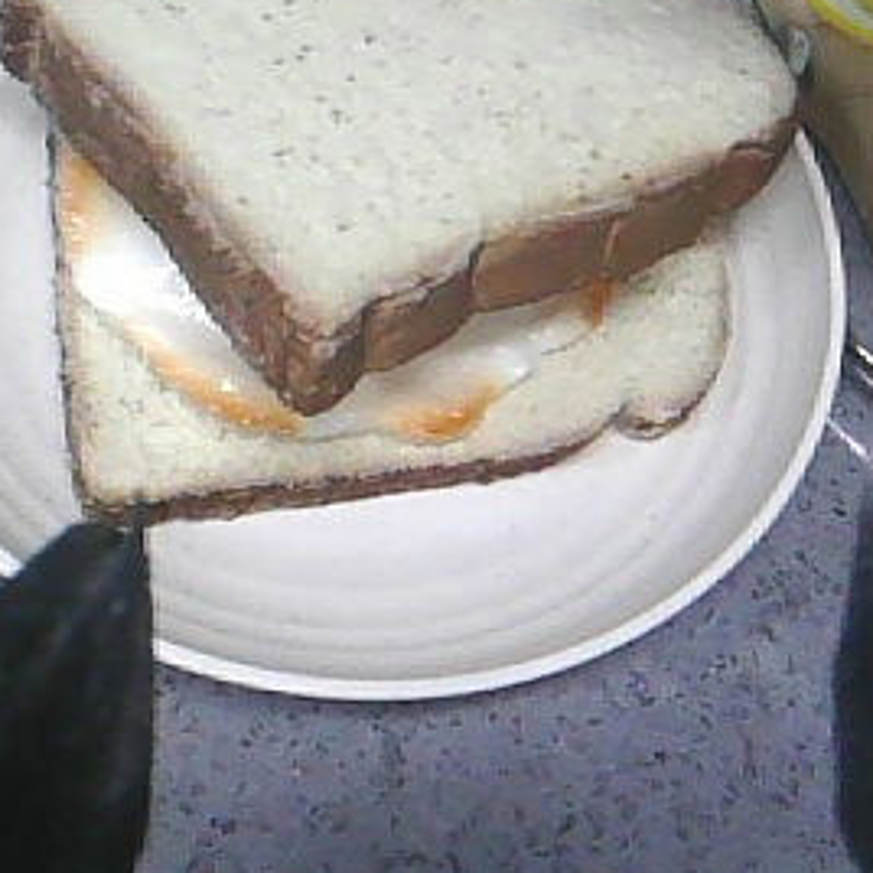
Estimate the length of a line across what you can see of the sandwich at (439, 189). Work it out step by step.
Real size ≈ 14.7 cm
Edge pixels: (55, 258), (793, 126)
Apparent size = √((793 − 55)² + (258 − 126)²) = 750 px
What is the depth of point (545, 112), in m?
0.300
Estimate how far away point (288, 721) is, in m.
0.278
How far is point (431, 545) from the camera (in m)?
0.299
